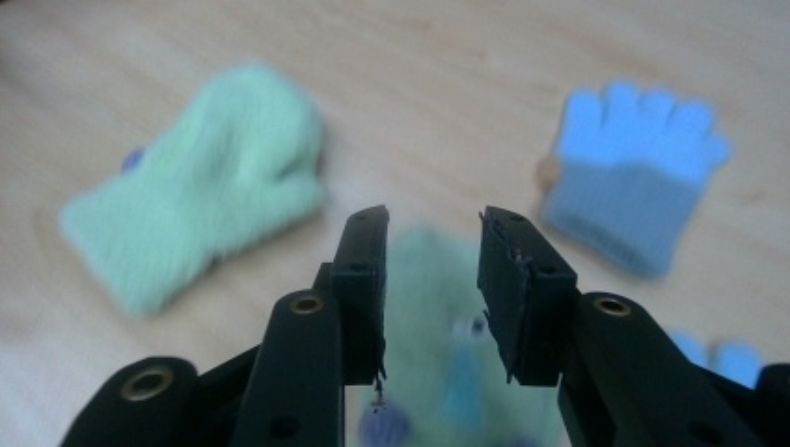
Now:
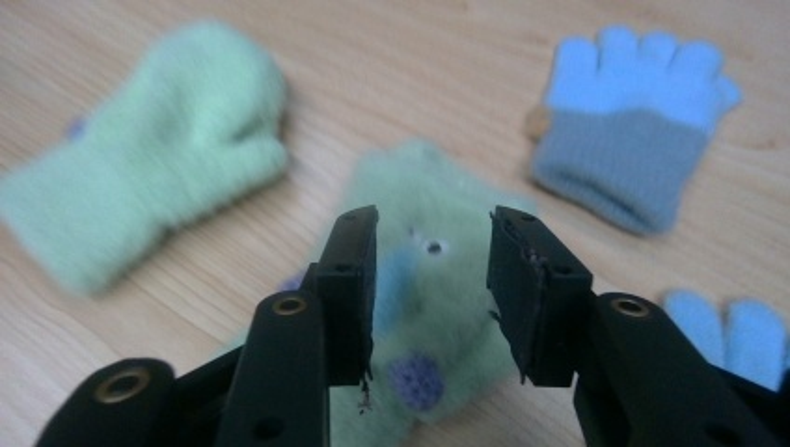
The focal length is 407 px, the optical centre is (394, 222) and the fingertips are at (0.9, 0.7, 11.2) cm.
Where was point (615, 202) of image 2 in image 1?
[618, 249]
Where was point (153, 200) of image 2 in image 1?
[204, 230]
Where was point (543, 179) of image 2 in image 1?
[553, 224]
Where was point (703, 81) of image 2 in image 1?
[697, 137]
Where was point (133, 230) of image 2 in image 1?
[184, 256]
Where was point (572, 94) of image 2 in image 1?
[580, 144]
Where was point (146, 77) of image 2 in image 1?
[198, 114]
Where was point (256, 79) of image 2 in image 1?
[297, 121]
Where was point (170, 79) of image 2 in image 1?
[220, 117]
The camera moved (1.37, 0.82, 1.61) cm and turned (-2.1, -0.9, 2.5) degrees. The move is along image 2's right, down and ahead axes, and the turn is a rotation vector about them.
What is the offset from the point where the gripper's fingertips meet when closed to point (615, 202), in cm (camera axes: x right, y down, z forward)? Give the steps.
Same point in image 1: (618, 249)
Lens distortion: small
Corrected for the turn = (618, 249) rotated by (2.1, 0.9, -2.5) degrees = (627, 224)
Parallax in y = 224 - 202 = 22 px
Pixels from centre = 224 - 222 = 2 px
Depth = (focal length × move down - pixels from centre × move ahead) / parallax = (407 × 0.82 - 2 × 1.61) / 22 = (333.74 - 3.22) / 22 = 330.52 / 22 = 15.0 cm
Right of the camera = (x - centre x) × depth / focal length = (615 - 394) × 15.0 / 407 = 8.1 cm
Down from the camera = (y - centre y) × depth / focal length = (202 - 222) × 15.0 / 407 = -0.7 cm
Offset = (right, down, depth) - fingertips = (8.1, -0.7, 15.0) - (0.9, 0.7, 11.2) = (7.2, -1.4, 3.8) cm
Between the fingers? no
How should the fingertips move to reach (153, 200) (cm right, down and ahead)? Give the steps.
Same point in image 1: (204, 230)
Lens distortion: small
Corrected for the turn = (204, 230) rotated by (2.1, 0.9, -2.5) degrees = (212, 223)
Parallax in x = 212 - 153 = 59 px
Pixels from centre = 212 - 394 = -182 px
Depth = (focal length × move right - pixels from centre × move ahead) / parallax = (407 × 1.37 - (-182) × 1.61) / 59 = (557.59 - (-293.02)) / 59 = 850.61 / 59 = 14.4 cm
Right of the camera = (x - centre x) × depth / focal length = (153 - 394) × 14.4 / 407 = -8.5 cm
Down from the camera = (y - centre y) × depth / focal length = (200 - 222) × 14.4 / 407 = -0.8 cm
Offset = (right, down, depth) - fingertips = (-8.5, -0.8, 14.4) - (0.9, 0.7, 11.2) = (-9.4, -1.5, 3.2) cm
Between the fingers? no
